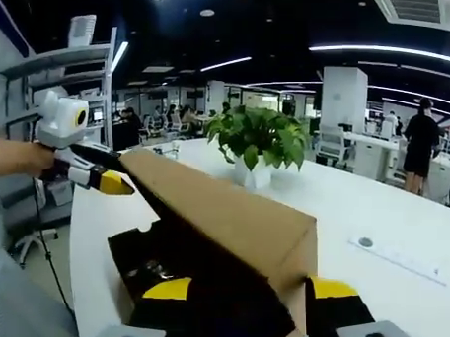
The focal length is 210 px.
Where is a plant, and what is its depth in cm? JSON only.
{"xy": [251, 132], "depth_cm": 64.4}
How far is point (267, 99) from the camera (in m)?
5.686
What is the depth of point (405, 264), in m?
0.353
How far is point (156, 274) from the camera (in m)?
0.294
